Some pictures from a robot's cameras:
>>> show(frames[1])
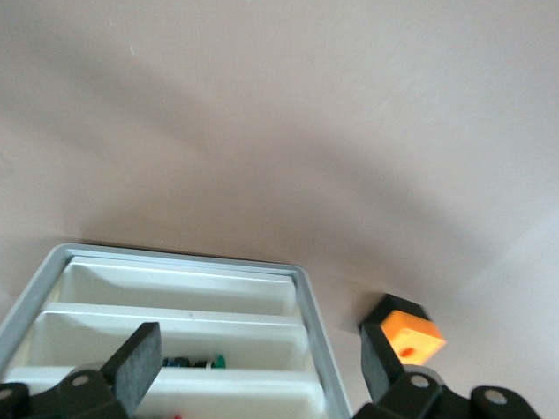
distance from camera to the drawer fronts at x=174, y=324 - 0.335 meters
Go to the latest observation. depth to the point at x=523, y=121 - 0.370 meters
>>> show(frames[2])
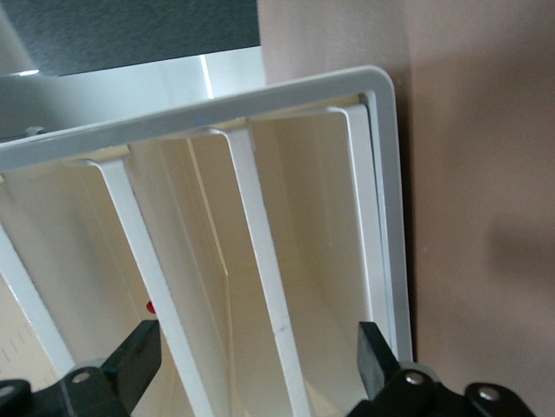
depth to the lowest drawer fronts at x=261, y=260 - 0.203 meters
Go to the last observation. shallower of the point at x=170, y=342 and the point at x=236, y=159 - The point at x=236, y=159
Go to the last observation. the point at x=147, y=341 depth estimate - 0.135 meters
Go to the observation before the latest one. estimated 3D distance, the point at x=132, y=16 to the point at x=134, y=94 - 0.064 meters
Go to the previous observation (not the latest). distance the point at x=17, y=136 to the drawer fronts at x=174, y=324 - 0.231 meters
